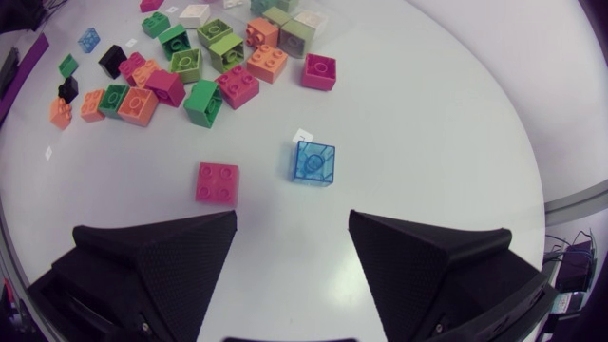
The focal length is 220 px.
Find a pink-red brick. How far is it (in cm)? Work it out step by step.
Location: (218, 182)
Edge pixels: (214, 205), (220, 163)
Size in the image = sqrt((220 - 214)^2 + (205 - 163)^2) = 42 px
Real size ≈ 3.2 cm
Distance from the camera = focal length * real size / size in the image = 220 * 3.2 / 42 = 16.8 cm
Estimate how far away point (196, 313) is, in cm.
6.1
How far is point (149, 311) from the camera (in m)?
0.038
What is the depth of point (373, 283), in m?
0.078
